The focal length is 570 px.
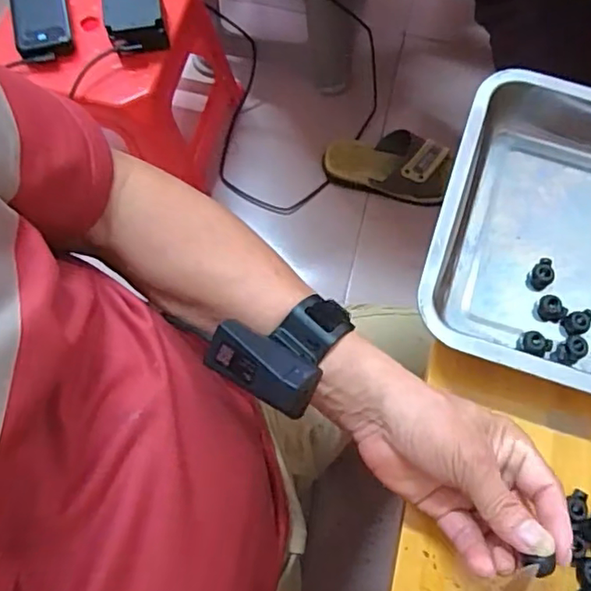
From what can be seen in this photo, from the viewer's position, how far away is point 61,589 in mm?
281

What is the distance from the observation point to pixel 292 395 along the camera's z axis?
322 mm

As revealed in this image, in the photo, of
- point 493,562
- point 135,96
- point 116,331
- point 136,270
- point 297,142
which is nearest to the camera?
point 493,562

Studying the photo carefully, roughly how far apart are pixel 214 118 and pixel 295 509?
785 millimetres

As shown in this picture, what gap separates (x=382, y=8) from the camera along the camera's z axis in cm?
112.7

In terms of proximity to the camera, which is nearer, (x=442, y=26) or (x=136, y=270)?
(x=136, y=270)

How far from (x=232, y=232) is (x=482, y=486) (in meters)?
0.223

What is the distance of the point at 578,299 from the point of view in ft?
1.404

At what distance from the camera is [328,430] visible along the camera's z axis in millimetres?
559

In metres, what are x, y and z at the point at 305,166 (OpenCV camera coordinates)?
(0.021, -0.233, 1.026)

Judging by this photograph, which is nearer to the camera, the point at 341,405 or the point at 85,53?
the point at 341,405

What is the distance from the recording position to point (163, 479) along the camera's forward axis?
32.2cm

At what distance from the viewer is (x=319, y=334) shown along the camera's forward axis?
363 millimetres

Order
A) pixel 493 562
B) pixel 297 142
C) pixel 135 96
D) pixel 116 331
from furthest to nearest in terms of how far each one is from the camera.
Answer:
pixel 297 142, pixel 135 96, pixel 116 331, pixel 493 562

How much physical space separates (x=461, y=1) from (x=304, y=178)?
47.0cm

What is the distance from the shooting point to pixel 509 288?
434mm

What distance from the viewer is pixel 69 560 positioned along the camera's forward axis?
0.287m

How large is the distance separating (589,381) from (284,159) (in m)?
0.770

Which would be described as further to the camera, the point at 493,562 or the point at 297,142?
the point at 297,142

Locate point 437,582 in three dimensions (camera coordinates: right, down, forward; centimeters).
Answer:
(9.6, 19.3, 37.7)

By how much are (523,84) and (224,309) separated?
0.999 ft

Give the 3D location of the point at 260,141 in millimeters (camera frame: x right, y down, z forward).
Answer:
(-62, -284, 1054)

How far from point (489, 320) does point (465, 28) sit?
2.915 feet
